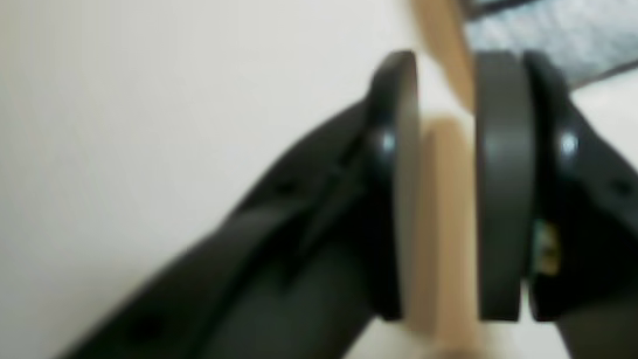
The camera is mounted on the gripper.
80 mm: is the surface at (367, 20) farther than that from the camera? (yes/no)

Yes

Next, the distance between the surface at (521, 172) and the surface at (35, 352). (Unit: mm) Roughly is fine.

201 mm

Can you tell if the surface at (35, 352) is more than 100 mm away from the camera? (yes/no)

Yes

